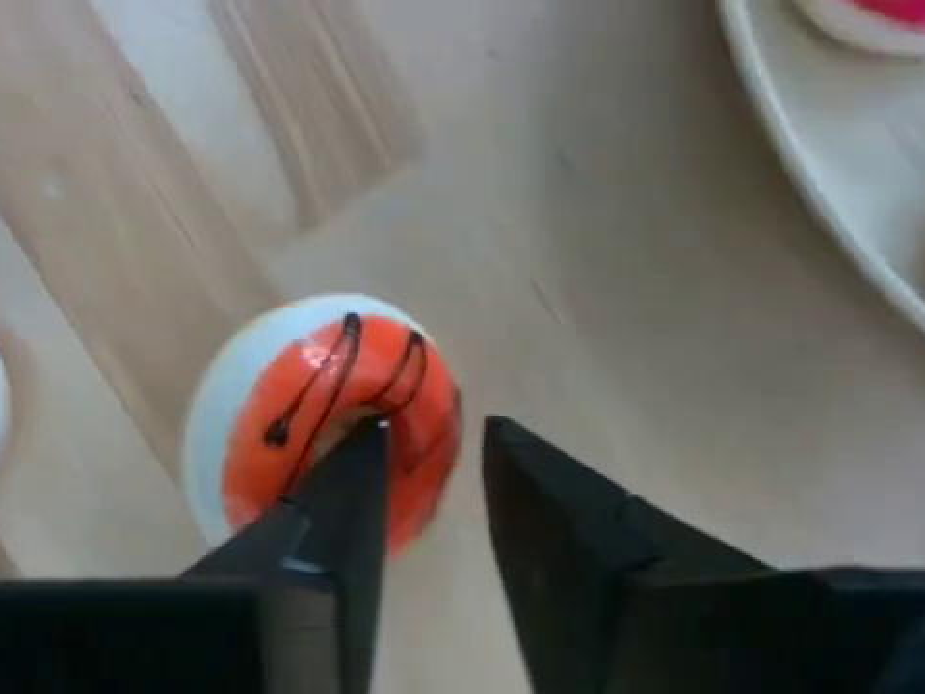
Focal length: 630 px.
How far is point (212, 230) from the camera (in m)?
0.129
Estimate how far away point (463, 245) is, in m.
0.122
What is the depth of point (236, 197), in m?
0.127
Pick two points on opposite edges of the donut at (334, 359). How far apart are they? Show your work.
Real size ≈ 4.7 cm
Opposite edges: (187, 415), (460, 427)
Apparent size = √((460 − 187)² + (427 − 415)²) = 273 px
